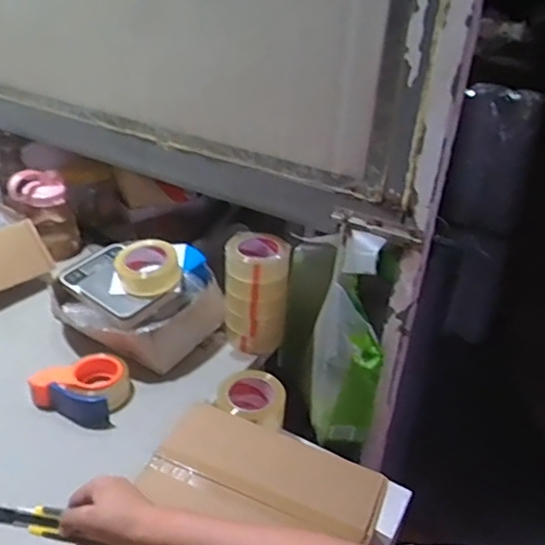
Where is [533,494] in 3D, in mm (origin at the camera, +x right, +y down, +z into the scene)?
(519, 441, 1108)

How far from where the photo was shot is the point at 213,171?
1028 millimetres

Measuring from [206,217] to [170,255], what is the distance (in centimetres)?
37.9

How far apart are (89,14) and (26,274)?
21.45 inches

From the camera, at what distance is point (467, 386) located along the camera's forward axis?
105.7cm

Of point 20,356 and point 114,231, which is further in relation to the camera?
point 114,231

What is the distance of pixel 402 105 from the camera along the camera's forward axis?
0.802 metres

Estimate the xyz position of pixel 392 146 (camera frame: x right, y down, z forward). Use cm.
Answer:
(17.9, -18.7, 83.1)

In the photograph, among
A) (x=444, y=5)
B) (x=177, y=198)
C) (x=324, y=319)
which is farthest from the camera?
(x=177, y=198)

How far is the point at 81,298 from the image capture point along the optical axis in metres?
1.011

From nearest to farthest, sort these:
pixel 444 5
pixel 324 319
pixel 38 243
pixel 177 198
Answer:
pixel 444 5
pixel 324 319
pixel 38 243
pixel 177 198

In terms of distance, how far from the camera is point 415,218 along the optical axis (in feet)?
2.822

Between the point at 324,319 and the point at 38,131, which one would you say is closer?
the point at 324,319

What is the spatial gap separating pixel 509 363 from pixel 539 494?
0.311m

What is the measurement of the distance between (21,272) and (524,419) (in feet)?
3.392

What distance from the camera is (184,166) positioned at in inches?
41.55

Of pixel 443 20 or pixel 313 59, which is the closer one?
pixel 443 20

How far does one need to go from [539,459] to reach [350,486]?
0.498m

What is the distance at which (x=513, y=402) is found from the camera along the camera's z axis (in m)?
1.021

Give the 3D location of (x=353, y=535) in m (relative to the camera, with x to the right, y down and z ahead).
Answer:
(0.104, 0.337, 0.713)

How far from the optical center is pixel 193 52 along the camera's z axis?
1.032 meters

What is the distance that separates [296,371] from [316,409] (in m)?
0.176

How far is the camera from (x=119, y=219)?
1408 mm
